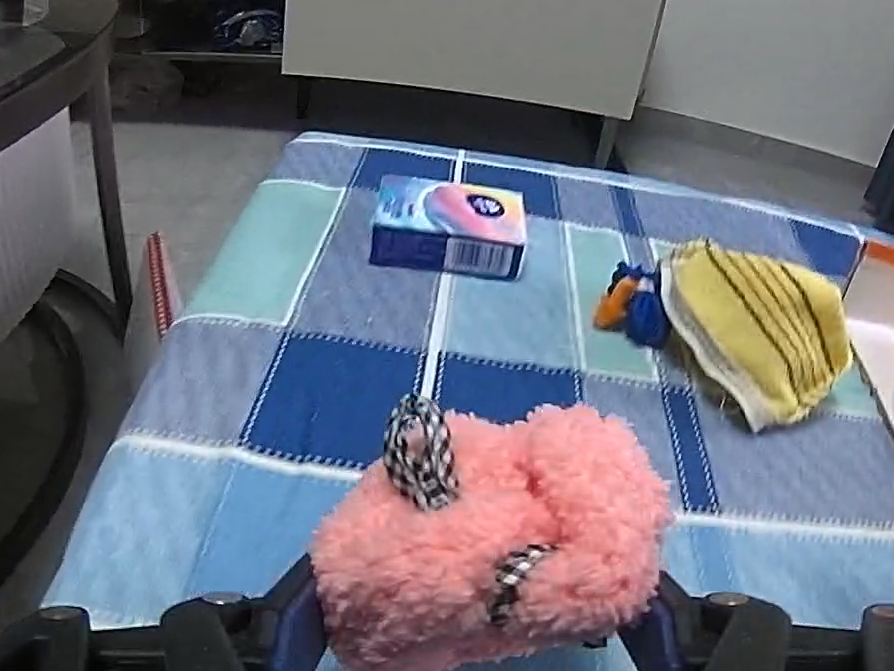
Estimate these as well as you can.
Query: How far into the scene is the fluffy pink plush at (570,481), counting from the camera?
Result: 12 cm
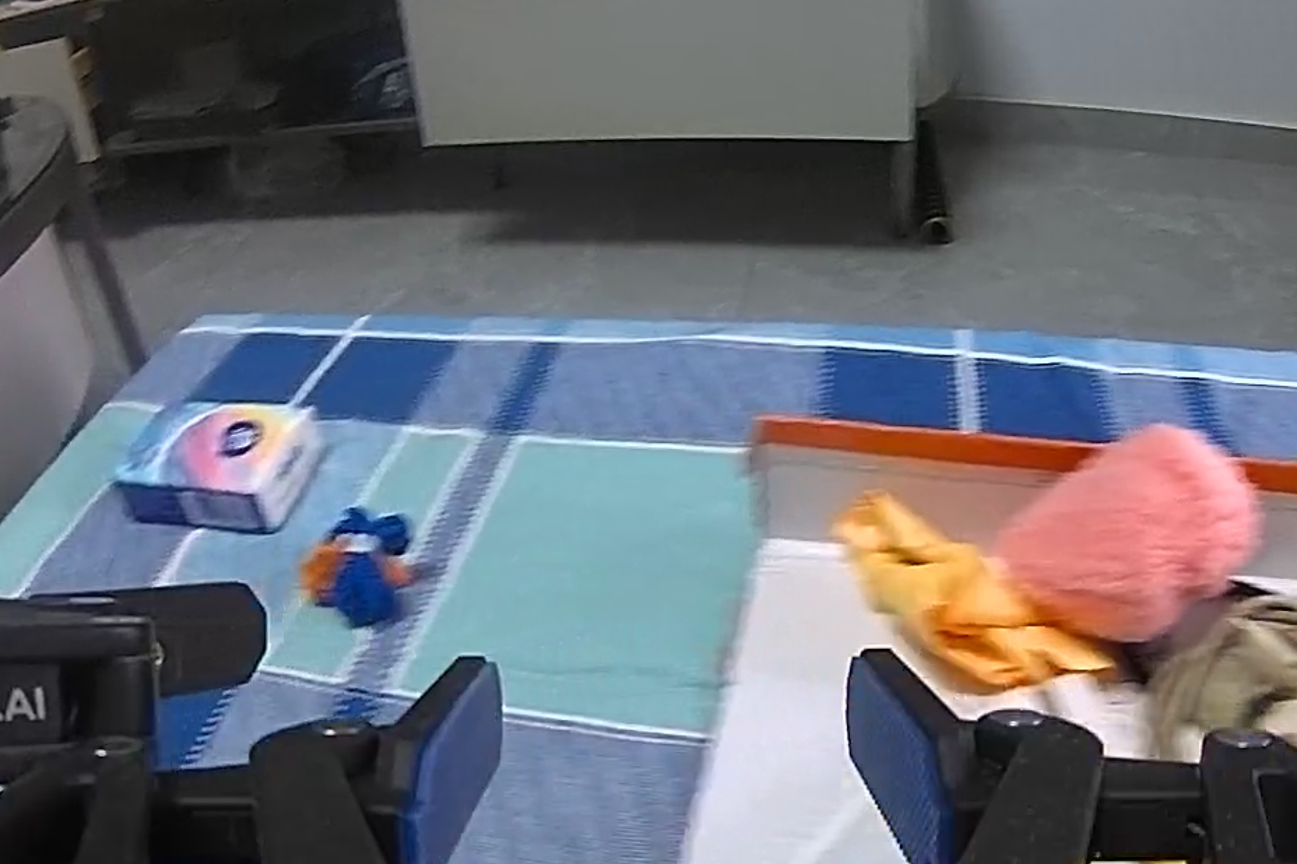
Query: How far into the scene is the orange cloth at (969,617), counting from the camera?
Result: 29 cm
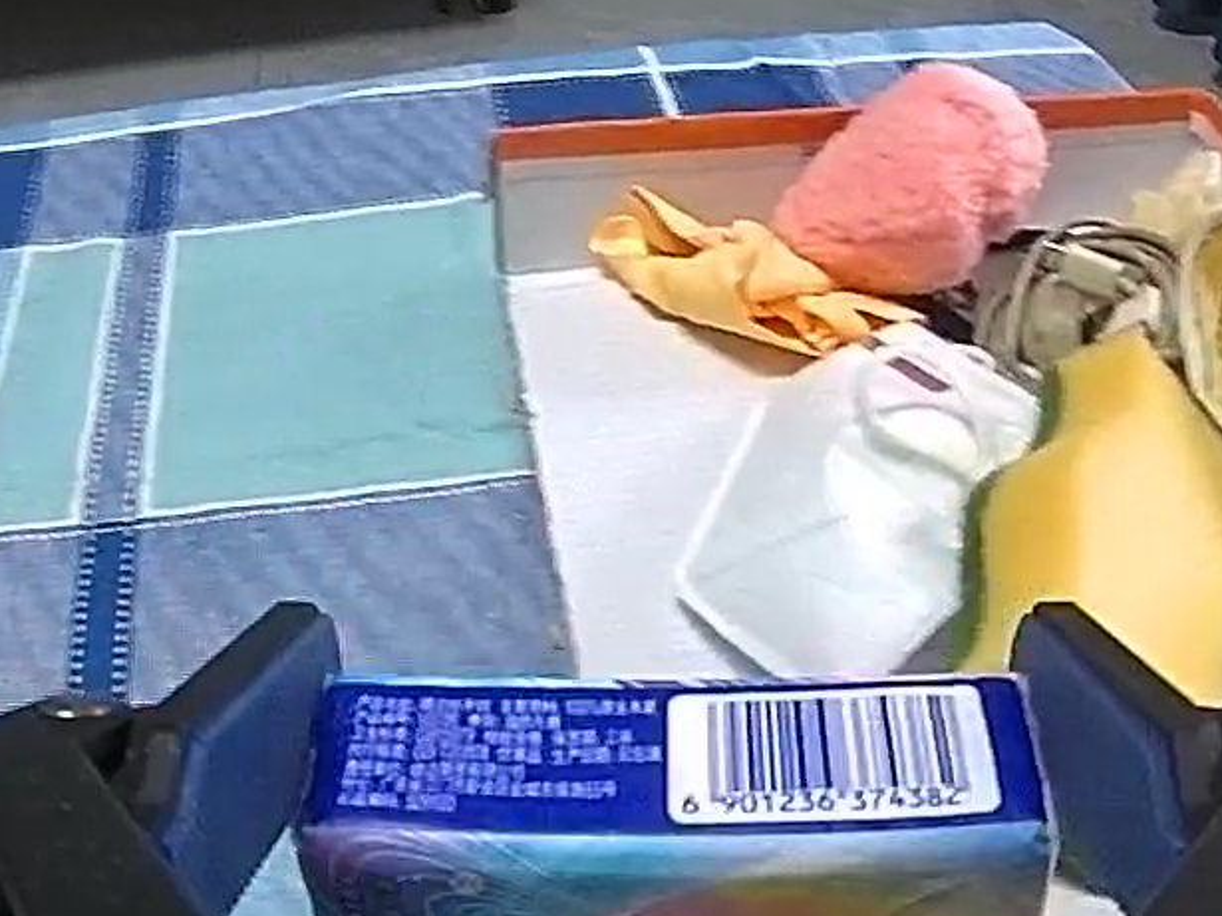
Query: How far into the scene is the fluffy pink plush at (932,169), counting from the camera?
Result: 40 cm
